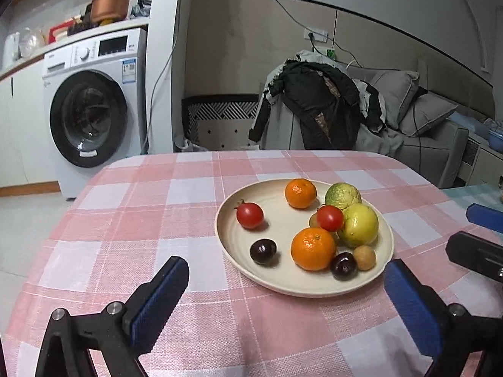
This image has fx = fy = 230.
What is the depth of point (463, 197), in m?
0.62
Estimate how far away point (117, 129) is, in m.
0.82
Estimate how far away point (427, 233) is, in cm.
29.1
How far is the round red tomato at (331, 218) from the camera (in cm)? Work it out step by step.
Real size ~ 2.9 cm
Endpoints: (316, 213), (343, 223)
Size in the image = sqrt((343 - 316)**2 + (223 - 213)**2) = 29 px
Distance = focal length * real size / size in the image = 230 * 2.9 / 29 = 23.0 cm
